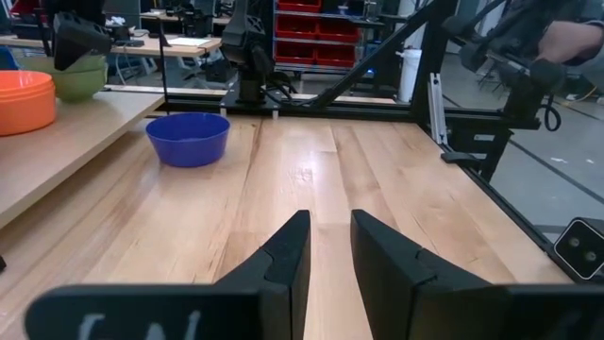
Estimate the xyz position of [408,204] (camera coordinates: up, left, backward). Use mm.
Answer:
(-39, -134, -395)

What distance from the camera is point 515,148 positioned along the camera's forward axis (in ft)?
8.758

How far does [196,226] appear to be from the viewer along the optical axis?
330 mm

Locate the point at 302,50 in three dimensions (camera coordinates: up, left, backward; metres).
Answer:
(1.609, 0.027, -3.980)

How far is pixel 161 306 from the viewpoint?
0.035m

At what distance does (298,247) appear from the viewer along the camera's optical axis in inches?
2.97

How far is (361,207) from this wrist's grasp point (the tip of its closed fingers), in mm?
280

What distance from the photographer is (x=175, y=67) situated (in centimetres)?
275.8

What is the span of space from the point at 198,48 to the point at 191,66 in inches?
40.29

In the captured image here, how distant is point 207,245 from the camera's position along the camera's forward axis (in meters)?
0.307

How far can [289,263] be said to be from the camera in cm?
6.8

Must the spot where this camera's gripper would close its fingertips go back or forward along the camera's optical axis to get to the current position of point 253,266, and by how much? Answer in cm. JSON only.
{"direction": "back", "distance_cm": 4.3}

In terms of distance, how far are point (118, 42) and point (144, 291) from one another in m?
2.243

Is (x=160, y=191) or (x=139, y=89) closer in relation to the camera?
(x=160, y=191)

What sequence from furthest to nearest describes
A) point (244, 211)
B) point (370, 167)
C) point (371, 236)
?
point (370, 167), point (244, 211), point (371, 236)

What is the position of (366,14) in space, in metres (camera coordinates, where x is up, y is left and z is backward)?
(1.876, -0.731, -3.581)

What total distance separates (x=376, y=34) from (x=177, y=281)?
12.728ft

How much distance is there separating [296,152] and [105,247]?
0.299 meters

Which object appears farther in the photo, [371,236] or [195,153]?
[195,153]

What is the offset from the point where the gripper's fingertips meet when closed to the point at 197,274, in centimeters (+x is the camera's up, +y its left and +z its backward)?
(-7.1, 10.6, -16.4)

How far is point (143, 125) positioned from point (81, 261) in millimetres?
343

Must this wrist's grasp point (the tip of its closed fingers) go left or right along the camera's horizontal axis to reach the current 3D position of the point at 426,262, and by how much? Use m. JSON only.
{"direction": "right", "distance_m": 0.017}

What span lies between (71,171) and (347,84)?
1.615 ft

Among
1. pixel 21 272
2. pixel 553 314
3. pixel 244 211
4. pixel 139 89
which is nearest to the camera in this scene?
pixel 553 314

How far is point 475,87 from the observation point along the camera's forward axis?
335.5 cm

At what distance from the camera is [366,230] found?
8.6 centimetres

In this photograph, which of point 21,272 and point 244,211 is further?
point 244,211
